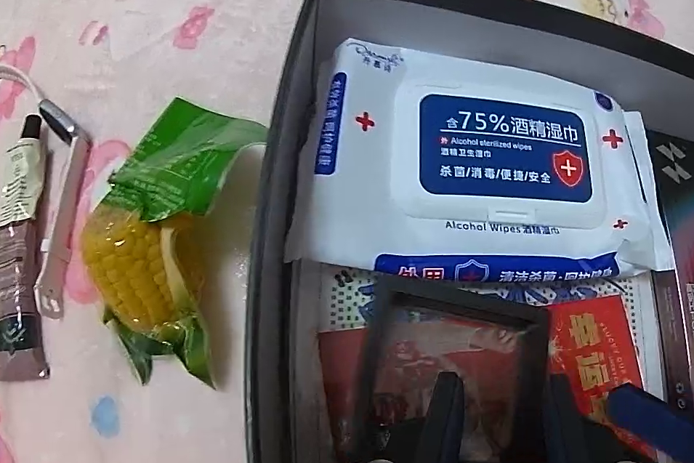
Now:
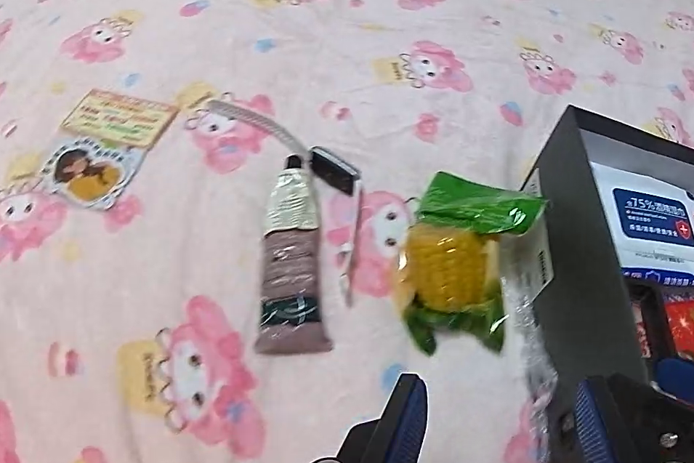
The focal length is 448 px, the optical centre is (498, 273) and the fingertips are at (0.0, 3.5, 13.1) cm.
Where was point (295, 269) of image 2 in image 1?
[8, 281]
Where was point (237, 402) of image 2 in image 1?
out of view
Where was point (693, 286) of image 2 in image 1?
[571, 280]
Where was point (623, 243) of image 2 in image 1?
[414, 206]
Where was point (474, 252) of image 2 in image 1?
[145, 251]
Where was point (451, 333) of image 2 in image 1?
[161, 355]
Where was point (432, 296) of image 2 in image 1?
[119, 312]
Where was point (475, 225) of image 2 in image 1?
[142, 207]
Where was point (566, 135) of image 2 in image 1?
[313, 10]
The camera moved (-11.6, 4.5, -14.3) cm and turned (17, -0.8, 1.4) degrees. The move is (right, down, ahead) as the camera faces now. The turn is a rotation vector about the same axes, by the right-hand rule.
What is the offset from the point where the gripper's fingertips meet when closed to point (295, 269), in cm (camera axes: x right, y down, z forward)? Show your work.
Match in image 1: (8, 281)
Lens distortion: too large to triangulate
Depth by eye ≈ 25.7 cm
Right of the camera ≈ -12.5 cm
Down from the camera ≈ -0.2 cm
From the fingertips = (right, down, depth) - fingertips = (-12.5, -0.2, 25.7) - (0.0, 3.5, 13.1) = (-12.5, -3.7, 12.6) cm
Is that point where the fingertips would close? no
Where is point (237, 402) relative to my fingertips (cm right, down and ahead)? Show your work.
Match in image 1: out of view, so can't triangulate
Depth by eye ≈ 21.4 cm
Right of the camera ≈ -14.7 cm
Down from the camera ≈ 7.3 cm
From the fingertips = (right, down, depth) - fingertips = (-14.7, 7.3, 21.4) - (0.0, 3.5, 13.1) = (-14.7, 3.8, 8.3) cm
Is that point where the fingertips would close? no
